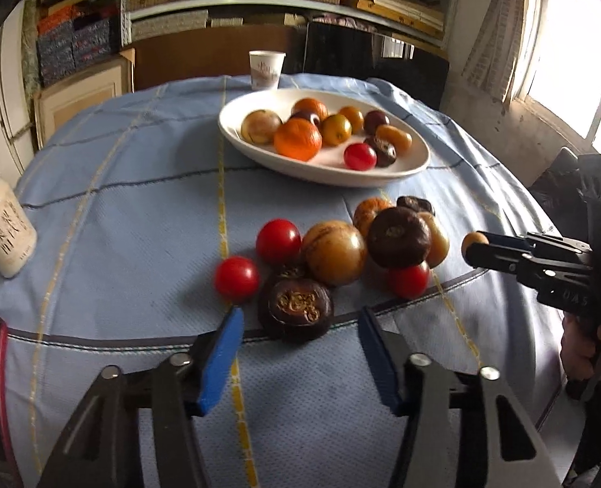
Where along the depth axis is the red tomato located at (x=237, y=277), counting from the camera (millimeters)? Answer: 137 millimeters
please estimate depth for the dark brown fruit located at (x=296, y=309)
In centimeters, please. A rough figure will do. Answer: 13 centimeters
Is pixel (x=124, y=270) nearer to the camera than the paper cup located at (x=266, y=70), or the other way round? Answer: pixel (x=124, y=270)
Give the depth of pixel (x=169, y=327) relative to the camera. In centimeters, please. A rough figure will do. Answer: 13 centimeters
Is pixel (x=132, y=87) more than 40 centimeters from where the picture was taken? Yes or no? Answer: yes
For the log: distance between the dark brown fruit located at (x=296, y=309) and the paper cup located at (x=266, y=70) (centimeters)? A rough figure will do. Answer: 46 centimeters
